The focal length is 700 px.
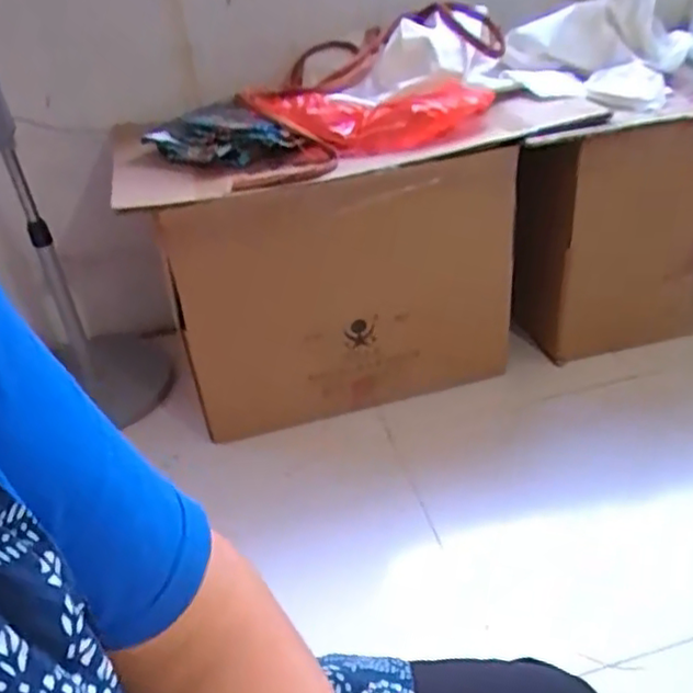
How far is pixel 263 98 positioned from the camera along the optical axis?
153.2cm

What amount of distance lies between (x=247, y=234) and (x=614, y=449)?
96.6 cm

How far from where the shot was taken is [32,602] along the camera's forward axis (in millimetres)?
235

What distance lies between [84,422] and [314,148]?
1.203 metres

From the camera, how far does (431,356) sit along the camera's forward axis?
1634 millimetres

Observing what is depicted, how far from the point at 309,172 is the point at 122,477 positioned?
1142 millimetres

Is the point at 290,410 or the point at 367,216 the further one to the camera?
the point at 290,410

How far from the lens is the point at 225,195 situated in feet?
4.205

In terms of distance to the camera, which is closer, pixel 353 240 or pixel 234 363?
pixel 353 240

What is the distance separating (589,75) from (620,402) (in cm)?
98.6

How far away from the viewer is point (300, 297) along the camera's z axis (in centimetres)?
144.7

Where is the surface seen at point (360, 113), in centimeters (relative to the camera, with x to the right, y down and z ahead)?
(2.8, -48.0, 144.0)

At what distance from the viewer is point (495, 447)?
1658 millimetres

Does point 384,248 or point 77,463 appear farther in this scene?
point 384,248

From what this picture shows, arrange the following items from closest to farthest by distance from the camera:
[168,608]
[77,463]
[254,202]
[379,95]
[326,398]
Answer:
[77,463] → [168,608] → [254,202] → [379,95] → [326,398]

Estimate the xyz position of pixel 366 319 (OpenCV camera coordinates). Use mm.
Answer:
(43, -57, 1490)

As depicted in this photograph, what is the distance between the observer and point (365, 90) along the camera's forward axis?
61.69 inches

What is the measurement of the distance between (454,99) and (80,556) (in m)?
1.391

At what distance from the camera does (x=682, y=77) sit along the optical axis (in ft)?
6.475

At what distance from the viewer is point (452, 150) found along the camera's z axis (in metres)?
1.401

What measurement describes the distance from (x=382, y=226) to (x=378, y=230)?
11 millimetres

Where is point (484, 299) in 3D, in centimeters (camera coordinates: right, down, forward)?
(31.5, -10.7, 160.2)

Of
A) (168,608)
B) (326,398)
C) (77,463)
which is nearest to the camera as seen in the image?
(77,463)
